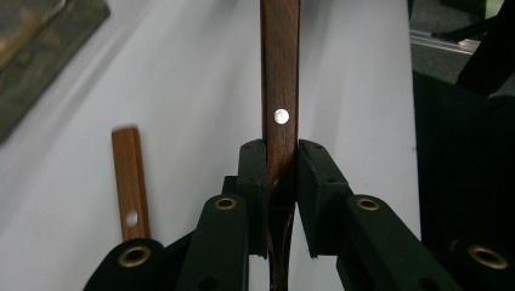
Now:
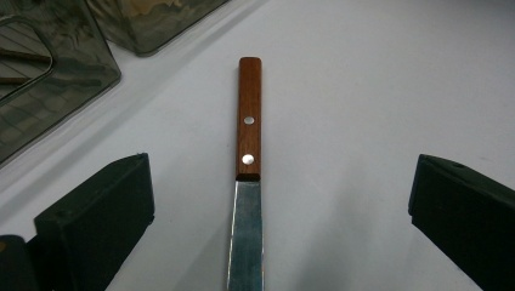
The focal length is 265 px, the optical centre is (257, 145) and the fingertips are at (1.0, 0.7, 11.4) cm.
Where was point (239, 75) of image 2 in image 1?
[114, 155]
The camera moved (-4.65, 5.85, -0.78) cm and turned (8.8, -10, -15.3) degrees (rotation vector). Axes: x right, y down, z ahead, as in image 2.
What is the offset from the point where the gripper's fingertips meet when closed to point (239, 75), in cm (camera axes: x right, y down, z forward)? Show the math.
In image 1: (114, 155)
Lens distortion: small
With the camera's turn undone = (114, 155) rotated by (-8.8, 10, 15.3) degrees = (165, 164)
Parallax in y = 164 - 75 = 89 px
Pixels from centre = 164 - 145 = 19 px
Depth = (focal length * move down - pixels from centre * move ahead) / parallax = (265 * 5.85 - 19 * (-0.78)) / 89 = (1550.25 - (-14.82)) / 89 = 1565.07 / 89 = 17.6 cm
Right of the camera = (x - centre x) * depth / focal length = (239 - 257) * 17.6 / 265 = -1.2 cm
Down from the camera = (y - centre y) * depth / focal length = (75 - 145) * 17.6 / 265 = -4.6 cm
From the fingertips = (right, down, depth) - fingertips = (-1.2, -4.6, 17.6) - (1.0, 0.7, 11.4) = (-2.2, -5.3, 6.2) cm
Would the fingertips close on that exact spot? no
